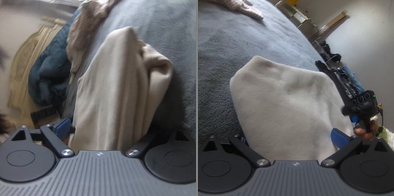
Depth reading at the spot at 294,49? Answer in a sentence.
The estimated depth of the spot at 294,49 from the camera is 0.420 m.
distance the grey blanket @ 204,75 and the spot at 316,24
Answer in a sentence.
The distance from the grey blanket @ 204,75 to the spot at 316,24 is 2.246 m.
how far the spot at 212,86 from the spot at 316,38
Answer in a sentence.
The straight-line distance between the spot at 212,86 and the spot at 316,38 is 2.012 m.
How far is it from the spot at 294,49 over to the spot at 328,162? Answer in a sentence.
Measured in 3D, the distance from the spot at 294,49 to the spot at 328,162 is 0.430 m.
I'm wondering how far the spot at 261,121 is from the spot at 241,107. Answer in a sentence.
A straight line from the spot at 241,107 to the spot at 261,121 would be 0.025 m long.
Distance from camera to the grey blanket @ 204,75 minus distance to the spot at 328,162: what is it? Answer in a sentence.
The grey blanket @ 204,75 is more remote from the camera than the spot at 328,162 by 0.044 m.
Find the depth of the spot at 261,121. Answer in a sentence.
Along the camera's viewing axis, the spot at 261,121 is 0.100 m out.
